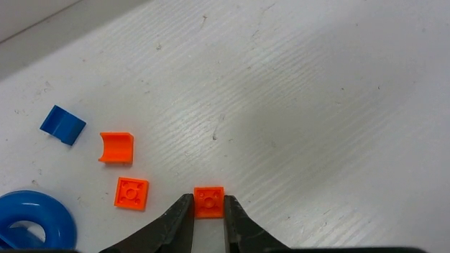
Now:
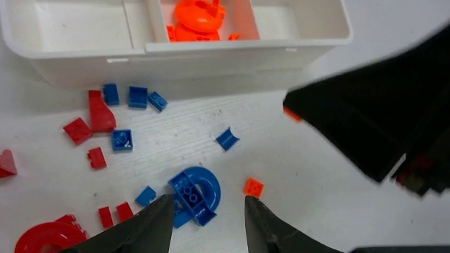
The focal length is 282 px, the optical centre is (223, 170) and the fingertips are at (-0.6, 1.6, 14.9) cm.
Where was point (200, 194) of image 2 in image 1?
[6, 241]
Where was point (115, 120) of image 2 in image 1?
out of view
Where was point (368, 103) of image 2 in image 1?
out of view
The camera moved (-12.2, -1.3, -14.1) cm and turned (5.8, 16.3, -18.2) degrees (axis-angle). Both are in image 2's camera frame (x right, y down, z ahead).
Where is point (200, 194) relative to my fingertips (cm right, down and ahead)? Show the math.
In image 1: (6, 241)
Lens distortion: small
Without the rotation = (6, 241) rotated by (-5.8, -16.3, 18.2) degrees = (-195, 187)
Disparity in x = -195 - 200 = -395 px
Pixels from centre = -195 - 223 = -418 px
Depth = (focal length * move right - pixels from centre * move ahead) / disparity = (282 * (-12.2) - (-418) * (-14.1)) / (-395) = (-3440.4 - 5893.8) / (-395) = -9334.2 / (-395) = 23.6 cm
Right of the camera = (x - centre x) * depth / focal length = (200 - 223) * 23.6 / 282 = -1.9 cm
Down from the camera = (y - centre y) * depth / focal length = (194 - 170) * 23.6 / 282 = 2.0 cm
From the fingertips = (right, down, depth) - fingertips = (-1.9, 2.0, 23.6) - (-0.6, 1.6, 14.9) = (-1.3, 0.4, 8.7) cm
Between the fingers? no
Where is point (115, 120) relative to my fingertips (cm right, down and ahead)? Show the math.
In image 1: out of view, so can't triangulate
Depth ~ 22.8 cm
Right of the camera = (x - centre x) * depth / focal length = (115 - 223) * 22.8 / 282 = -8.7 cm
Down from the camera = (y - centre y) * depth / focal length = (120 - 170) * 22.8 / 282 = -4.0 cm
From the fingertips = (right, down, depth) - fingertips = (-8.7, -4.0, 22.8) - (-0.6, 1.6, 14.9) = (-8.1, -5.6, 7.9) cm
Between the fingers? no
